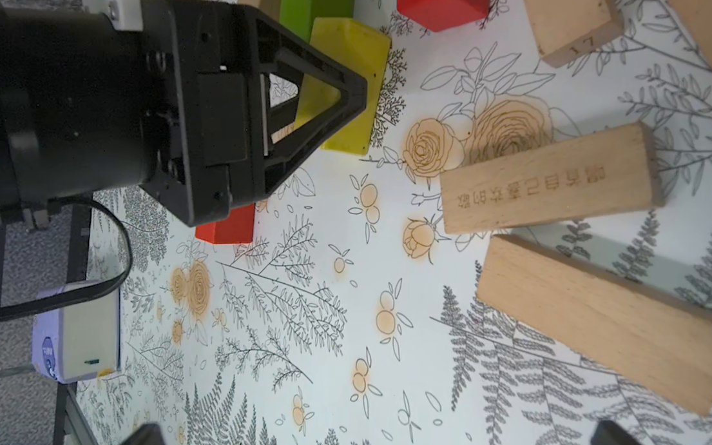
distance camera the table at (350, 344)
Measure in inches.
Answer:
9.4 in
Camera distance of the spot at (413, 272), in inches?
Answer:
8.2 in
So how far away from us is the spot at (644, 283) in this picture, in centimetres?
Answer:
13.8 cm
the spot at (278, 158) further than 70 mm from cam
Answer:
yep
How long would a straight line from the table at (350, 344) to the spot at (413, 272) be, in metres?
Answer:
0.059 m
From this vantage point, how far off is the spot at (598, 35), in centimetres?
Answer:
14.0 cm
